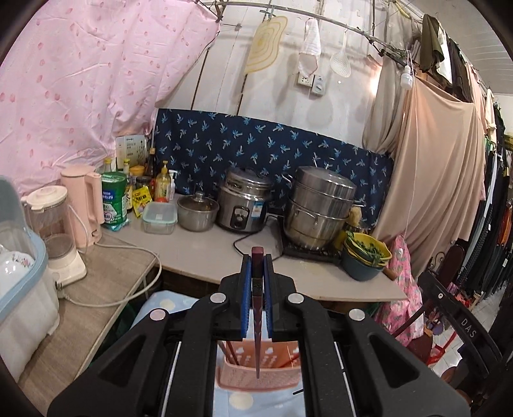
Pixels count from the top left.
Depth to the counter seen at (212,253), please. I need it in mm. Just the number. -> 711
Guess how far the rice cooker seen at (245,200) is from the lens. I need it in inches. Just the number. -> 32.7
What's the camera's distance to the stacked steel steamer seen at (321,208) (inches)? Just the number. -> 29.3
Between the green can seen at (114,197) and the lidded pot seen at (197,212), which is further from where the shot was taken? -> lidded pot
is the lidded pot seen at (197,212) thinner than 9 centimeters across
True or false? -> False.
